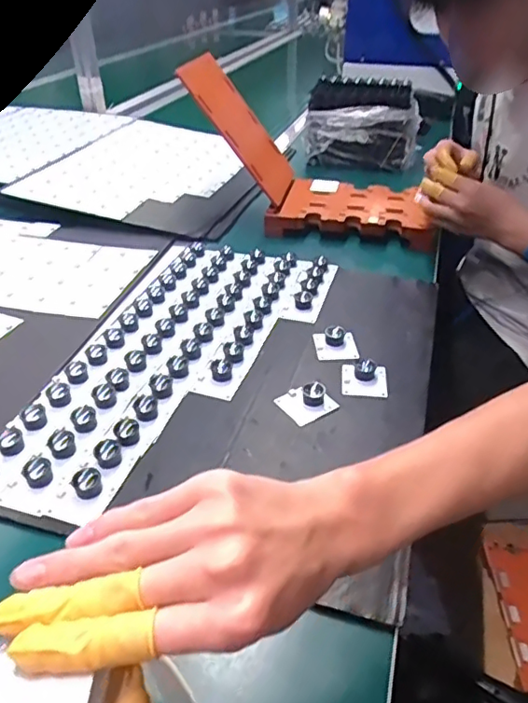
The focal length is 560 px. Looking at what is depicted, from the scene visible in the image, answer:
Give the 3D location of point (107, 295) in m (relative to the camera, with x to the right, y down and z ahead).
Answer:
(-0.197, -0.071, 0.708)

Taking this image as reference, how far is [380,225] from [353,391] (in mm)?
359

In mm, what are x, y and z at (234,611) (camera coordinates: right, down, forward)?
(-12, 104, 225)

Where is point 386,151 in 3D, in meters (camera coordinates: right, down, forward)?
(0.231, -0.376, 1.059)

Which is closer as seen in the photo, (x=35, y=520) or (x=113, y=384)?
(x=35, y=520)

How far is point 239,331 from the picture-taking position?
620 mm

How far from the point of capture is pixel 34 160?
101.9 cm

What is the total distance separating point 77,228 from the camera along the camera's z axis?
87.2 centimetres

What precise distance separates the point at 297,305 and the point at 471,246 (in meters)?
0.424

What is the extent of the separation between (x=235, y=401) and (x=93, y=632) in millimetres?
334

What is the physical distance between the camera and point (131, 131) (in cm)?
119.1

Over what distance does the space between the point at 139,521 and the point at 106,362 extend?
0.360m

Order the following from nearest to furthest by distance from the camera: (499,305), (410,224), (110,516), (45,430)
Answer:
(110,516)
(45,430)
(410,224)
(499,305)

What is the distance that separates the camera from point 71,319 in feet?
2.188

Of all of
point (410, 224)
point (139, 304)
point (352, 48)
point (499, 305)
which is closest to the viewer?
point (139, 304)

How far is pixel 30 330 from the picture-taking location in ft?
2.138

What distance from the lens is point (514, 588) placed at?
935mm

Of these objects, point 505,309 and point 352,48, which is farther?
point 352,48

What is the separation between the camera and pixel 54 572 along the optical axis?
0.798ft

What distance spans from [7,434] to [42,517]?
90mm

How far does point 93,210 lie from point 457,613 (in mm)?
879

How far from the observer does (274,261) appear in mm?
757

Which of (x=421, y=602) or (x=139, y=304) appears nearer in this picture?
(x=139, y=304)
